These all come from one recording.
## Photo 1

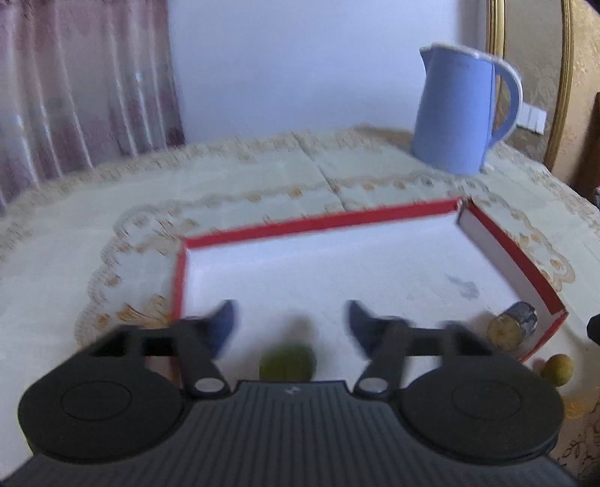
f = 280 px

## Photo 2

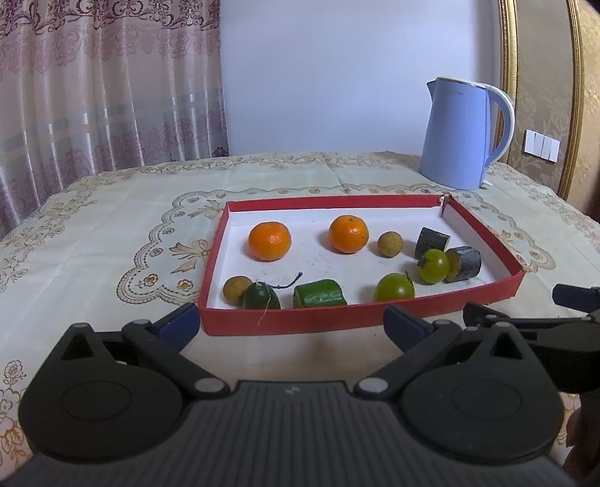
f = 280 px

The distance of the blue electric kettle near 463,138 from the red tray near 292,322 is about 20 inches.
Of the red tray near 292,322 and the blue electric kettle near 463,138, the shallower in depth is the red tray.
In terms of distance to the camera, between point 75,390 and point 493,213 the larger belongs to point 493,213.
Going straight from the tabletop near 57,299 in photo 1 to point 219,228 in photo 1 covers 8 inches.
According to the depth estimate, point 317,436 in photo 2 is 2 inches from the camera.
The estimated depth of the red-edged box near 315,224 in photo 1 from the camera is 10 inches.
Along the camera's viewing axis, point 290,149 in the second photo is 49 inches out.
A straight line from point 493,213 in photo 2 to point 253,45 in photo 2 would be 46 inches long.
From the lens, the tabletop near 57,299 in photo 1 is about 8 inches away.
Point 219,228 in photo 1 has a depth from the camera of 12 inches.
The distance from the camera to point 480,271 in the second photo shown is 11 inches.
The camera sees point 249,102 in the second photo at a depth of 47 inches.
